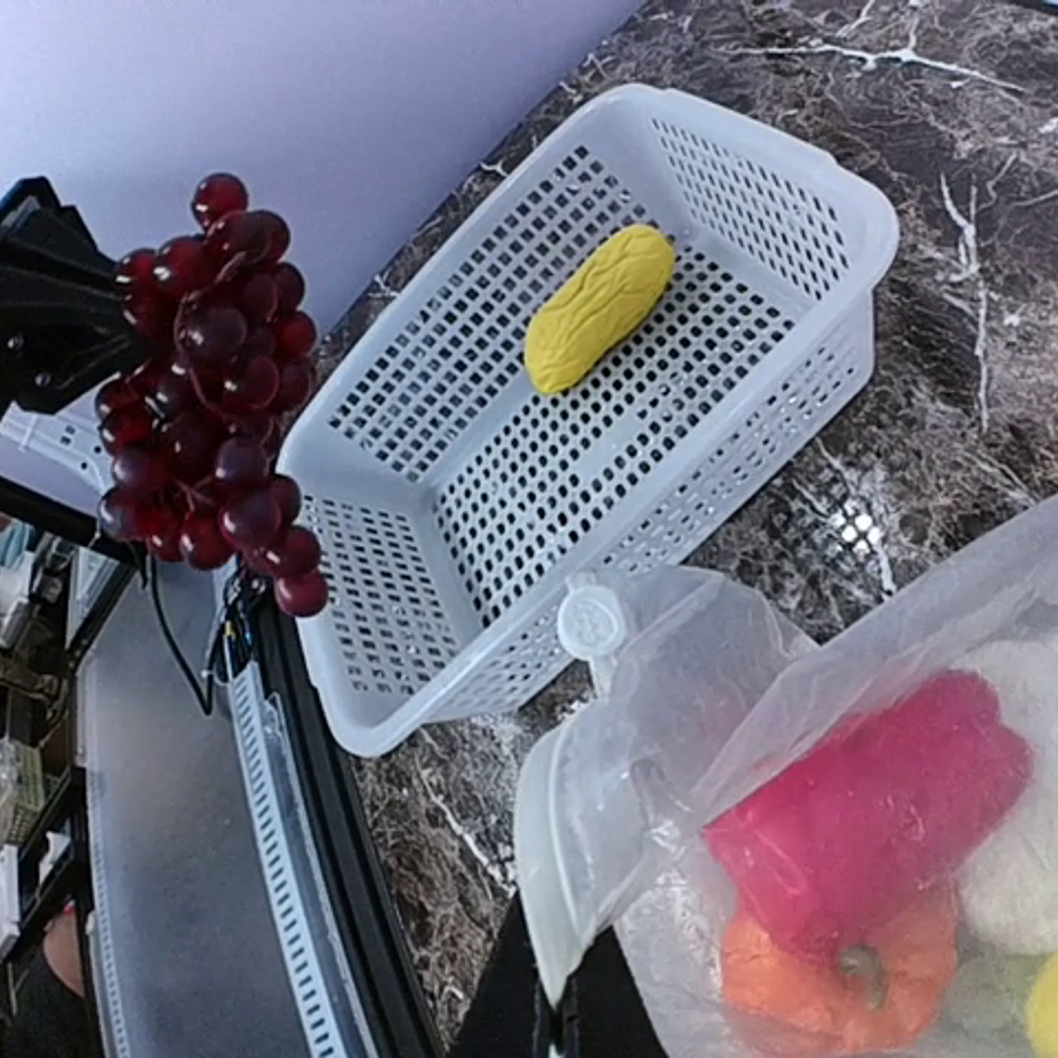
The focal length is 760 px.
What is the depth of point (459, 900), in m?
0.39
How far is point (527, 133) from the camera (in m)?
0.67
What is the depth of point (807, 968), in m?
0.19
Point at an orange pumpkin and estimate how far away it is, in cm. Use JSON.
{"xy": [871, 997], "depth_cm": 18.0}
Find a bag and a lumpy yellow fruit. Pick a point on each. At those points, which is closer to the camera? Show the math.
Bag: at (959, 843), depth ≈ 19.1 cm
Lumpy yellow fruit: at (616, 287), depth ≈ 43.0 cm
Compare the depths: 19.1 < 43.0
Closer: bag
